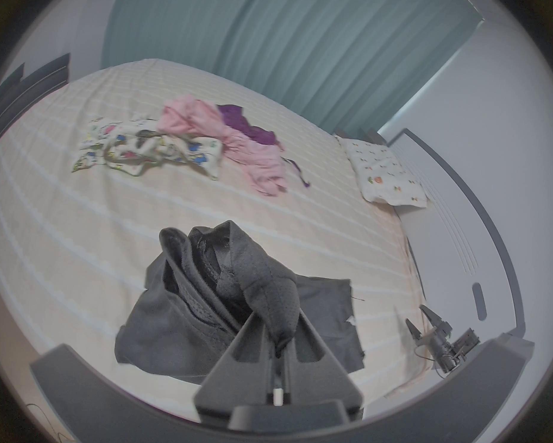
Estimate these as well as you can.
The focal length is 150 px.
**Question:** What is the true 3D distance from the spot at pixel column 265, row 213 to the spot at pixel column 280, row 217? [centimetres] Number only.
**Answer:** 4

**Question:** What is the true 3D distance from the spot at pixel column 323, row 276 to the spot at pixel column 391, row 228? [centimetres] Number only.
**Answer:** 61

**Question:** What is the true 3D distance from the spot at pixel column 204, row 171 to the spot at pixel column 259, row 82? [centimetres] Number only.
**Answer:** 134

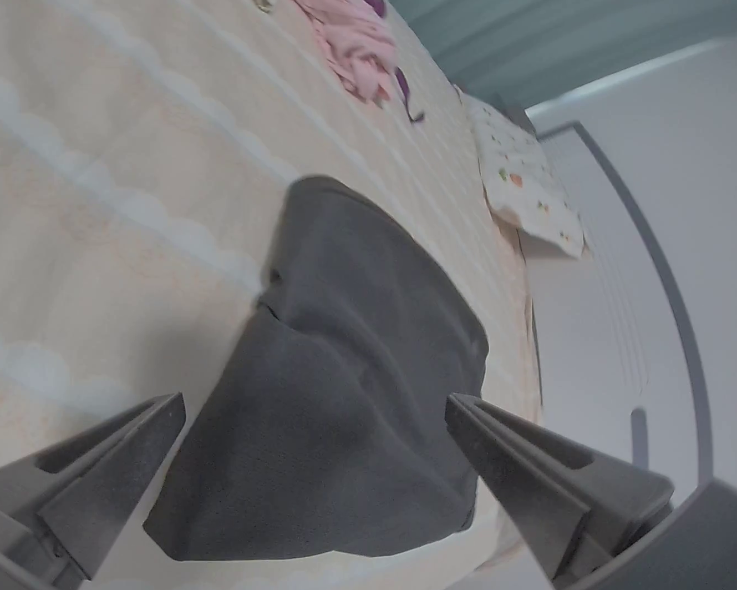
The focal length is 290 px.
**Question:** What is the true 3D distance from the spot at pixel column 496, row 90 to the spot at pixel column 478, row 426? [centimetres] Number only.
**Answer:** 180

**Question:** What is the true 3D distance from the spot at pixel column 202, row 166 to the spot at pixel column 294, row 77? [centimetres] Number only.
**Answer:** 14

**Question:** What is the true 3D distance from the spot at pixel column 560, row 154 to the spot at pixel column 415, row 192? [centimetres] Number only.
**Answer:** 110

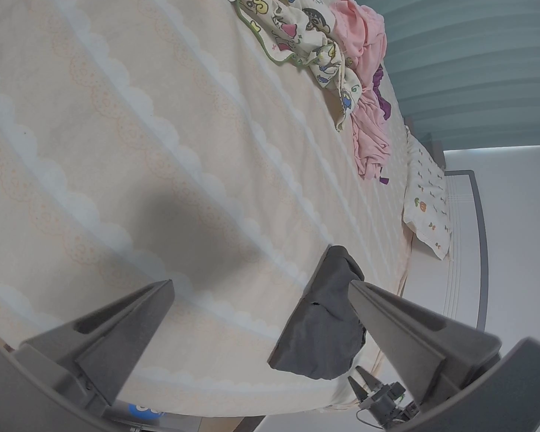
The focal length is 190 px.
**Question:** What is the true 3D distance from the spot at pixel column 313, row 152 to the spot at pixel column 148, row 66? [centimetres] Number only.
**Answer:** 22

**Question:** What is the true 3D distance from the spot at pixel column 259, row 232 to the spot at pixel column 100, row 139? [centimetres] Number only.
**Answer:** 16

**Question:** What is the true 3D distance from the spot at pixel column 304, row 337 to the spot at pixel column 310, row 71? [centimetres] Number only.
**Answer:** 38

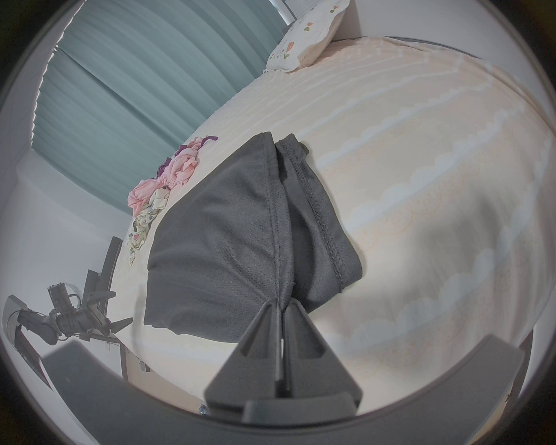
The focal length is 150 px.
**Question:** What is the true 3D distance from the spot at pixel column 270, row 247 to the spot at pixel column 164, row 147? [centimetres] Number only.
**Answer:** 191

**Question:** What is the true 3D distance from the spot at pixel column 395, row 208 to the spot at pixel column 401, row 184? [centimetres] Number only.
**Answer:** 2

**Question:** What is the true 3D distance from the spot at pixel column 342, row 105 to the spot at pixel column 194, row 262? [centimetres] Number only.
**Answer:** 29

